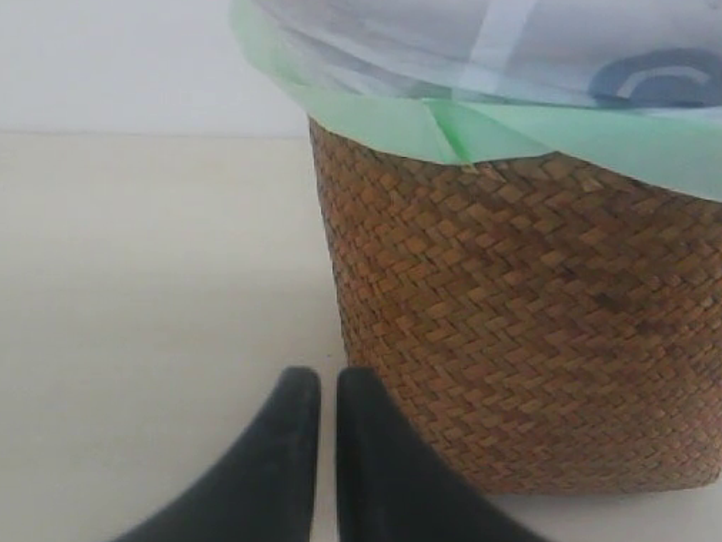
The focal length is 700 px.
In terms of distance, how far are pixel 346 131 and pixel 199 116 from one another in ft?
1.526

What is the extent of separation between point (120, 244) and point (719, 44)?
1.439ft

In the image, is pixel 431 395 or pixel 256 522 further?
pixel 431 395

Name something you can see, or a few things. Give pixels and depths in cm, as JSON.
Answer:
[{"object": "wastebasket", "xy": [555, 331], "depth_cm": 26.3}]

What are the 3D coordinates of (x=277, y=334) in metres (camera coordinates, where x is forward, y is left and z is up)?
(0.439, 0.052, -0.040)

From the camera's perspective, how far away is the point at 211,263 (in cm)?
50.4

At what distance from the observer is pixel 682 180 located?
8.19 inches

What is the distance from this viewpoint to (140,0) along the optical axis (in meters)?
0.602

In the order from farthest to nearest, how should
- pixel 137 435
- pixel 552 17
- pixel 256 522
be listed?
pixel 137 435 → pixel 552 17 → pixel 256 522

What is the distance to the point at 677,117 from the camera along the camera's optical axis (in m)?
0.190

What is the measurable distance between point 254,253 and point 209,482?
446 mm

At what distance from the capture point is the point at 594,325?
0.854 ft

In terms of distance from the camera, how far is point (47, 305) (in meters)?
0.455

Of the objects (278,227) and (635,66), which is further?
(278,227)

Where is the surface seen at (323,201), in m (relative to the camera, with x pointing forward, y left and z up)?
(0.308, 0.017, 0.031)

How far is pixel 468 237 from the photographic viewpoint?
0.801 ft

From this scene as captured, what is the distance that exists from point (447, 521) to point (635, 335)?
0.215 meters

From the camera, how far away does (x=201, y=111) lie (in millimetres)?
665
